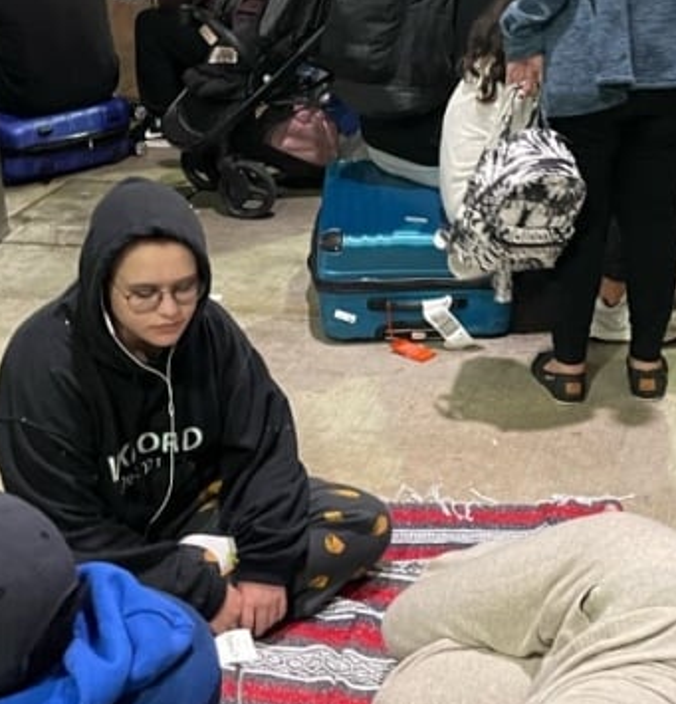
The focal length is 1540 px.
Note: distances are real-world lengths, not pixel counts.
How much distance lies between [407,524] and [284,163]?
246 centimetres

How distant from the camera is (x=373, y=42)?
14.2 feet

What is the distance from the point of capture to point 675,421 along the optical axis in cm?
378

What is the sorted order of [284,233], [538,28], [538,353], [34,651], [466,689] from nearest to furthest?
[34,651]
[466,689]
[538,28]
[538,353]
[284,233]

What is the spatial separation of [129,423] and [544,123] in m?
1.36

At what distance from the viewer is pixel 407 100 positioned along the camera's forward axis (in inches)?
169

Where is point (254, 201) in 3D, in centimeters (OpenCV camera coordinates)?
(-29, -53, 542)

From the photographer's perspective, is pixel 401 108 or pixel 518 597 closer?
pixel 518 597

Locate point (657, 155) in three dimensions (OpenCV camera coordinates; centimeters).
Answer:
(76, -47, 360)

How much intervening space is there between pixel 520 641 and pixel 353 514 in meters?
0.63

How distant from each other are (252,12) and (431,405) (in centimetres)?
196

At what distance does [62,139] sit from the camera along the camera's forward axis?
5.90 meters

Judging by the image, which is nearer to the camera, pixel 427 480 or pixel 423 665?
pixel 423 665

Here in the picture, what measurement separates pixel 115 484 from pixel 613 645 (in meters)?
1.03

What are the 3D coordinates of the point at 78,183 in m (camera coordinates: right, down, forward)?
(-0.97, -0.64, 5.92)

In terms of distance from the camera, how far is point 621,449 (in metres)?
3.66

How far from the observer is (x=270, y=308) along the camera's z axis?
462 centimetres

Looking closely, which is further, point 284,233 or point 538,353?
point 284,233

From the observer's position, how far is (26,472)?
2.81m

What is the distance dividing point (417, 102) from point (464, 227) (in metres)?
0.72

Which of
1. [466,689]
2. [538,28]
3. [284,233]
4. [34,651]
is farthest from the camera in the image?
[284,233]

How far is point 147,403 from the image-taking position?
2.83 m

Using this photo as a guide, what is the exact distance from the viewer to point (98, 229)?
263cm
